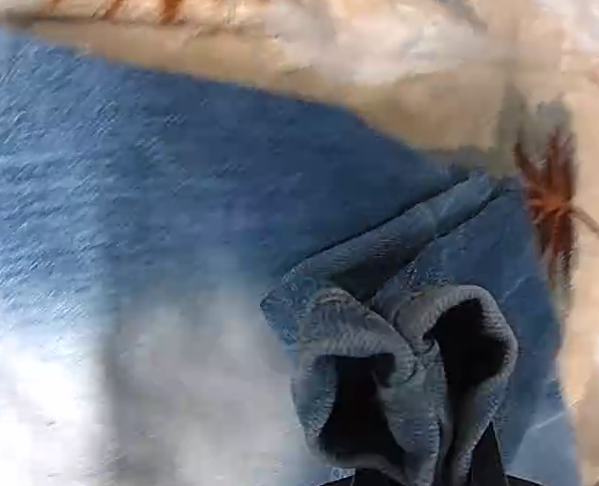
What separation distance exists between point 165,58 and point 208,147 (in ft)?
0.202

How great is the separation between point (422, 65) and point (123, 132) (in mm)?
148

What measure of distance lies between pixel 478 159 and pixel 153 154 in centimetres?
16.1

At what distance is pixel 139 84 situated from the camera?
12.2cm

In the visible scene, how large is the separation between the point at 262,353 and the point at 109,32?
0.367 feet

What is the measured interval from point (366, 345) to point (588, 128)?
272mm

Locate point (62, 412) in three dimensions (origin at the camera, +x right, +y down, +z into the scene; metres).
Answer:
(-0.055, 0.036, 0.116)

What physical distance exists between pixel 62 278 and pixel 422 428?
8.2 centimetres

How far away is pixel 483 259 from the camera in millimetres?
181

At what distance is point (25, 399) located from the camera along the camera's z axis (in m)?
0.112

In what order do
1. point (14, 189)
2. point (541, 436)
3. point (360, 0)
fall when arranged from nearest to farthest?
1. point (14, 189)
2. point (541, 436)
3. point (360, 0)

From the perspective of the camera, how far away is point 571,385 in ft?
0.797

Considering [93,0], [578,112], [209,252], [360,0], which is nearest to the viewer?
[209,252]

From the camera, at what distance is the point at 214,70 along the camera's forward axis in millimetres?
185

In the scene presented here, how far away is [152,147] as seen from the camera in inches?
4.93

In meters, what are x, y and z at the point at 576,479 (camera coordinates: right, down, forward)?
(0.113, 0.099, 0.201)

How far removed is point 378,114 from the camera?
217 millimetres

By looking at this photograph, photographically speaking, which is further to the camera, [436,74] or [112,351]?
[436,74]

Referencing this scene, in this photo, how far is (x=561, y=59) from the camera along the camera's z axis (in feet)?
1.000

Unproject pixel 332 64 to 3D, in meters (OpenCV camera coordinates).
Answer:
(0.010, -0.068, 0.210)

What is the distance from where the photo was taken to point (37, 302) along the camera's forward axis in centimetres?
11.3
